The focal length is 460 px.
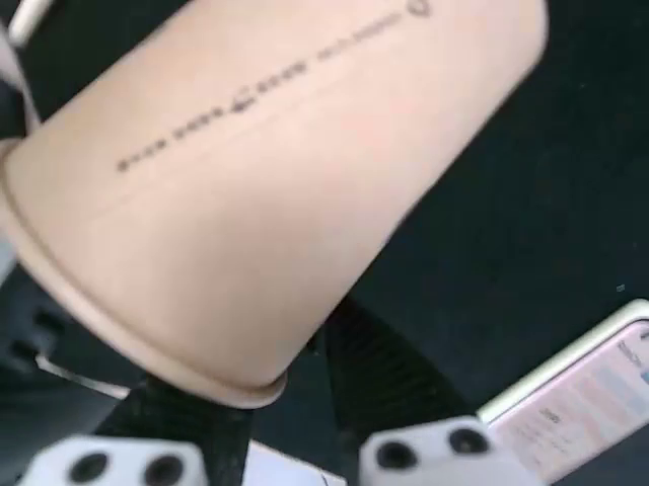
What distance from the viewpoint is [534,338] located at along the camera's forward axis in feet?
0.635

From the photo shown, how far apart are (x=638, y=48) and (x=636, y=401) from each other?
0.513 ft

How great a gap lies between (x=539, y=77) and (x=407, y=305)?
3.53 inches

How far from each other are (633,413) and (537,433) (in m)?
0.046

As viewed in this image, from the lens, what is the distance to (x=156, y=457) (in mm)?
75

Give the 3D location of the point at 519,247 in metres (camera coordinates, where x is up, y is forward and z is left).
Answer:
(-0.004, 0.169, -0.074)

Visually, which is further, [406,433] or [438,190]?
[438,190]

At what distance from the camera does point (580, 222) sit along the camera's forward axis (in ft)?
0.541

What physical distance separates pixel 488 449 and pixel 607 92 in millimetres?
119

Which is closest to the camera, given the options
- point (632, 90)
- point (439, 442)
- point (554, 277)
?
point (439, 442)

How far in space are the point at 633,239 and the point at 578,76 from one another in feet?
0.236

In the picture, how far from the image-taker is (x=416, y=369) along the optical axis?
98mm

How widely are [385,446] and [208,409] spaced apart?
0.035 metres

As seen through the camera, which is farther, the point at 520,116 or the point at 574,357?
the point at 574,357

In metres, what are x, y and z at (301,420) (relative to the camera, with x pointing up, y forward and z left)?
(-0.084, 0.210, 0.007)

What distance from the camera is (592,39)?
5.22 inches

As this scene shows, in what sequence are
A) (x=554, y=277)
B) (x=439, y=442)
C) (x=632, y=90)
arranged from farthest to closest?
(x=554, y=277) → (x=632, y=90) → (x=439, y=442)

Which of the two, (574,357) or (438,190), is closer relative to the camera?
(438,190)

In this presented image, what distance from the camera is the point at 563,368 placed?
194mm

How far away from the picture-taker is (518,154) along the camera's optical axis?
0.149m

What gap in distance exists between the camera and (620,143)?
151 millimetres

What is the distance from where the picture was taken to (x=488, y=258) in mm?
170

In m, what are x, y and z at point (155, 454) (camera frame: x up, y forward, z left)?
(-0.035, 0.075, 0.026)
